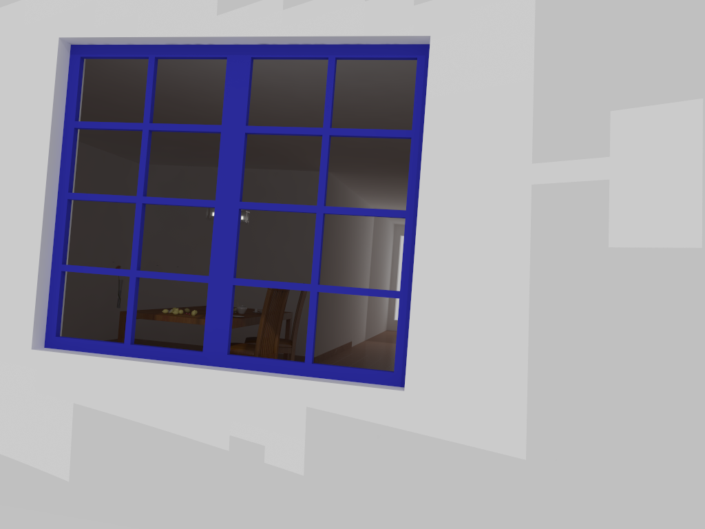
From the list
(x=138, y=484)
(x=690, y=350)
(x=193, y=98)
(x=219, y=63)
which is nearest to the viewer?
(x=690, y=350)

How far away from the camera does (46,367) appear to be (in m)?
2.75

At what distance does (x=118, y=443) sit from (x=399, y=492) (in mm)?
1241

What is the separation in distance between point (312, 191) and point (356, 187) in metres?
1.30

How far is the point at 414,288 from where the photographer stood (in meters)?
2.44

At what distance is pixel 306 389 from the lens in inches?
98.8

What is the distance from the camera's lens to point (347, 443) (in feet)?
8.09

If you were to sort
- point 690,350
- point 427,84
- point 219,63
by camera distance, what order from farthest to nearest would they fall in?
point 219,63 → point 427,84 → point 690,350

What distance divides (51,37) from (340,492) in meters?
2.40

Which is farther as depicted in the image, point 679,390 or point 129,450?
point 129,450

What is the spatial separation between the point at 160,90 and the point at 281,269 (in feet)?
11.6

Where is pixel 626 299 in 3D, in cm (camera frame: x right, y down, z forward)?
(102, 13, 228)

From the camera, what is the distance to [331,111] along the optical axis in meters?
2.62

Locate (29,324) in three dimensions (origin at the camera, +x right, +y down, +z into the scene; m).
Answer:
(-1.47, 0.27, 2.77)

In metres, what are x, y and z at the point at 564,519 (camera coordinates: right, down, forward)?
(0.80, 0.96, 2.29)

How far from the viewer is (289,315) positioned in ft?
20.9

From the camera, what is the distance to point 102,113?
5705mm

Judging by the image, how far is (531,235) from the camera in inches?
92.8

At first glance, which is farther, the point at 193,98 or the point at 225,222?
the point at 193,98

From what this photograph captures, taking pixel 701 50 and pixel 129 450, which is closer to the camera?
pixel 701 50

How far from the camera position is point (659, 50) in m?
2.29

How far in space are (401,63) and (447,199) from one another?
66.3 inches

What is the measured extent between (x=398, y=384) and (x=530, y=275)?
690mm
